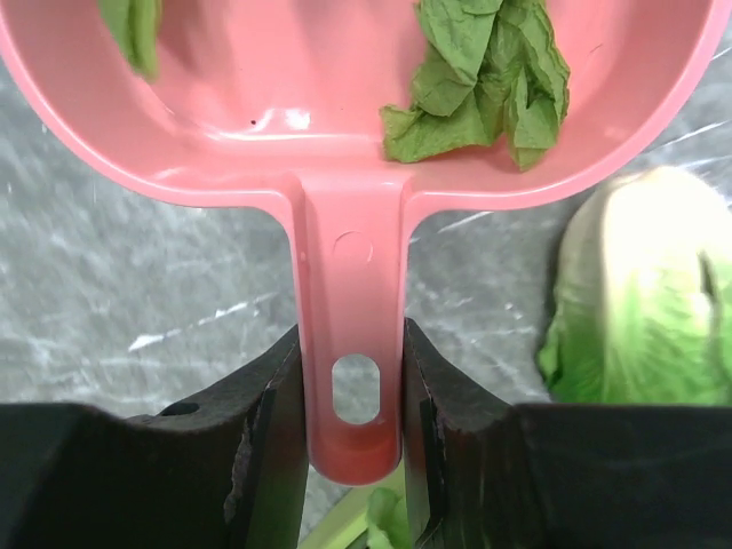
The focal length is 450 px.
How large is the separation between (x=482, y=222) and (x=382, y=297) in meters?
0.218

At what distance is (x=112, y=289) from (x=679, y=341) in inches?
13.74

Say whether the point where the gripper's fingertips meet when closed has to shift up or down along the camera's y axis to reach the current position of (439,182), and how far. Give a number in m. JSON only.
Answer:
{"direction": "up", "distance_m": 0.038}

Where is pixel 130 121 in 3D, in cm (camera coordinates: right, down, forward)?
(-5.8, -3.6, 10.7)

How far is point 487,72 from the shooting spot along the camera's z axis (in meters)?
0.106

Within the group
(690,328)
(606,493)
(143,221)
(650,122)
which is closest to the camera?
(606,493)

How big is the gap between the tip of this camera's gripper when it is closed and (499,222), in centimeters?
19.4

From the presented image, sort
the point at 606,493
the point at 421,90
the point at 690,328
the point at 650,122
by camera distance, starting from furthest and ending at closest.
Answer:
the point at 690,328 → the point at 421,90 → the point at 650,122 → the point at 606,493

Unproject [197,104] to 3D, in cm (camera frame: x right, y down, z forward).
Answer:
(-4.6, -4.3, 11.5)

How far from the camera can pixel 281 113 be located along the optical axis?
11.6cm

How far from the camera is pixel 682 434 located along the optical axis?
0.032 meters

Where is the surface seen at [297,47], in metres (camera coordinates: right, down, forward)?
(-0.019, -0.055, 0.109)

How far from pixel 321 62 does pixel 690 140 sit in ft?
1.023

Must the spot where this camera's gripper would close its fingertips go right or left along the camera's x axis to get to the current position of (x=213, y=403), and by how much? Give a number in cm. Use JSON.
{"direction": "left", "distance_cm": 2.3}

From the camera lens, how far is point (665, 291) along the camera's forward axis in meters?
0.245

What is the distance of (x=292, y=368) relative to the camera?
0.100 meters

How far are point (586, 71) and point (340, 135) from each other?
0.061 metres

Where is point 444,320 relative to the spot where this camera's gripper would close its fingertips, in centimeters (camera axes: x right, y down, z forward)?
(5.5, 1.6, 17.1)

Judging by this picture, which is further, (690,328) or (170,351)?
(170,351)

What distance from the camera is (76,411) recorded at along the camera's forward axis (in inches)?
1.39

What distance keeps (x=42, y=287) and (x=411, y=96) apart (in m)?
0.299

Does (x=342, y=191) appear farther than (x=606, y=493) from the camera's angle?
Yes

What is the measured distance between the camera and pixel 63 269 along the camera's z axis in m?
0.294

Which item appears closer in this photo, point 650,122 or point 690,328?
point 650,122

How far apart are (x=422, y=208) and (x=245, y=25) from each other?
6.3cm

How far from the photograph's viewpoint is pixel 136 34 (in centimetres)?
10.4

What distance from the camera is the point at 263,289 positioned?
306 mm
